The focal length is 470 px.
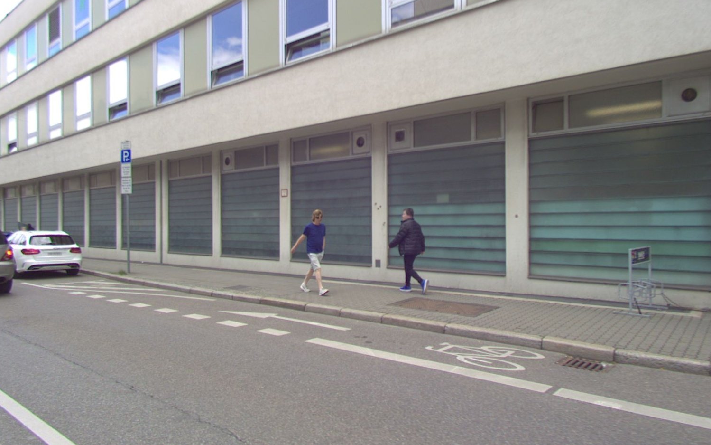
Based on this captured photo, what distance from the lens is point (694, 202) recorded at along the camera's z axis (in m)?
7.54

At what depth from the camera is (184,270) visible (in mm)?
15597

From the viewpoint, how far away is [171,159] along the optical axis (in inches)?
690

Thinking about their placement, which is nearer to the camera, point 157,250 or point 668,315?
point 668,315

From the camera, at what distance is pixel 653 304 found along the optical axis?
25.3 ft

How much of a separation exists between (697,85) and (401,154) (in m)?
5.65

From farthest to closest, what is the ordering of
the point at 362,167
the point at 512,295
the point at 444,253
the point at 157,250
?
the point at 157,250 → the point at 362,167 → the point at 444,253 → the point at 512,295

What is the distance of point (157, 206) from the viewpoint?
18174mm

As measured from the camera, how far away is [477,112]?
993cm

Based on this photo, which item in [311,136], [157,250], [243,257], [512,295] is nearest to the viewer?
[512,295]

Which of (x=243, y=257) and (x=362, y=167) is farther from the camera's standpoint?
(x=243, y=257)

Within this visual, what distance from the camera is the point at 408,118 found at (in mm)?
10906

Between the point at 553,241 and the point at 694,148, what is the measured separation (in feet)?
8.67

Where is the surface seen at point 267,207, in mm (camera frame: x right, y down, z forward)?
(-2635, -443, 14166)

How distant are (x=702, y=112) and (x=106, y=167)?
20.1 meters

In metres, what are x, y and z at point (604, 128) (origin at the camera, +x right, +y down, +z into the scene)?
(4.38, -1.60, 8.32)

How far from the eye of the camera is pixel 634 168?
8065 mm

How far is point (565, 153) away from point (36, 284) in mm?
13982

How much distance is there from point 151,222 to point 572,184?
51.1ft

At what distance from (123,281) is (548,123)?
1164 cm

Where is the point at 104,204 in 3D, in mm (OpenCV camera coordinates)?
(-11432, -809, 21472)

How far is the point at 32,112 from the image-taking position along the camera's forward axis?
2510cm

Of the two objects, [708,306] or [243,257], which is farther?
[243,257]
